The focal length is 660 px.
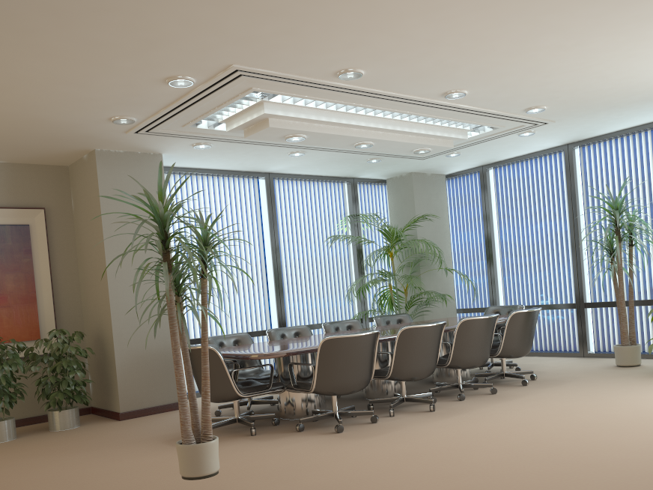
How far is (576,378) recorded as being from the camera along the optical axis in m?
7.39

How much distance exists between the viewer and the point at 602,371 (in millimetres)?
7781

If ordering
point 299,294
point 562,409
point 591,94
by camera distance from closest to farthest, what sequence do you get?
point 562,409 → point 591,94 → point 299,294

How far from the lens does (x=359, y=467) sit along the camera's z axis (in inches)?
174

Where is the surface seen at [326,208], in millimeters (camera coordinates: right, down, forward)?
(9, -562, 10501)

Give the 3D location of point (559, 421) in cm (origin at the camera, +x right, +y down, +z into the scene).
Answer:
(192, 145, 529)

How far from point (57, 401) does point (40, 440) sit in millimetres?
739

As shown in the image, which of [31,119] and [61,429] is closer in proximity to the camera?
[31,119]

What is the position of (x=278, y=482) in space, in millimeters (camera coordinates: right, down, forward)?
(-321, 1566, 4252)

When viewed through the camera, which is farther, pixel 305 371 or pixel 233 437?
pixel 305 371

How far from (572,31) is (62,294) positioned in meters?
6.22

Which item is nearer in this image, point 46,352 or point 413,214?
point 46,352

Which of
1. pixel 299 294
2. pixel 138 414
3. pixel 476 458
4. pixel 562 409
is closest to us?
pixel 476 458

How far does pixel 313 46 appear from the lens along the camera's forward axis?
5.06m

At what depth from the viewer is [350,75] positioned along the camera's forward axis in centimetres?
567

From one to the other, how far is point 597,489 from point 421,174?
770cm

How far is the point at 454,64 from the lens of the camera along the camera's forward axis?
569cm

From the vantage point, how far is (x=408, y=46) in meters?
5.19

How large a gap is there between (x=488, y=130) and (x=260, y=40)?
418cm

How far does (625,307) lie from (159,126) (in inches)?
228

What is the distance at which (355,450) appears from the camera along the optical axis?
194 inches

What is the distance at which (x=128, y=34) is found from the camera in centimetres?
459

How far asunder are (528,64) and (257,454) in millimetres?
4003
